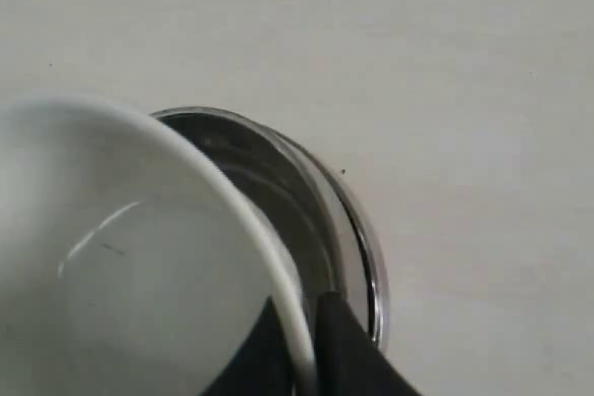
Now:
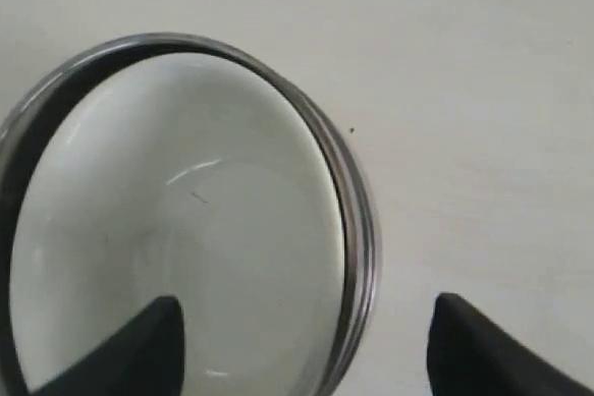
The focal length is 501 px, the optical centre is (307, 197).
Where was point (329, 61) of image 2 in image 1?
[318, 112]
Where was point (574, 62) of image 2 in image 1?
[540, 87]
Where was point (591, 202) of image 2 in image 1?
[575, 214]
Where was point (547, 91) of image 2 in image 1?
[519, 116]
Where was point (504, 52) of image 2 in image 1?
[475, 85]
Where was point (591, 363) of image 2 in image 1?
out of view
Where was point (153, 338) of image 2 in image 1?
on the gripper
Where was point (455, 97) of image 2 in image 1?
[436, 131]
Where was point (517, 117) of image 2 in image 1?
[495, 143]
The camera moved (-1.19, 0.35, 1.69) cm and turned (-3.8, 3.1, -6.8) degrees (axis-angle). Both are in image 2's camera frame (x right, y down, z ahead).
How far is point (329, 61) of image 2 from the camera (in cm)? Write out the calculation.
In image 1: (318, 112)
Lens distortion: small
With the camera's turn undone = (318, 112) rotated by (3.8, -3.1, 6.8) degrees = (303, 78)
Disparity in x = 303 - 329 = -26 px
Pixels from centre = 303 - 307 = -4 px
Depth = (focal length * move right - pixels from centre * move ahead) / disparity = (501 * (-1.19) - (-4) * 1.69) / (-26) = (-596.19 - (-6.76)) / (-26) = -589.43 / (-26) = 22.7 cm
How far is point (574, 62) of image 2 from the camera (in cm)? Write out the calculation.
In image 1: (540, 87)
Lens distortion: small
With the camera's turn undone = (540, 87) rotated by (3.8, -3.1, 6.8) degrees = (524, 82)
Disparity in x = 524 - 574 = -50 px
Pixels from centre = 524 - 307 = 217 px
Depth = (focal length * move right - pixels from centre * move ahead) / disparity = (501 * (-1.19) - 217 * 1.69) / (-50) = (-596.19 - 366.73) / (-50) = -962.92 / (-50) = 19.3 cm
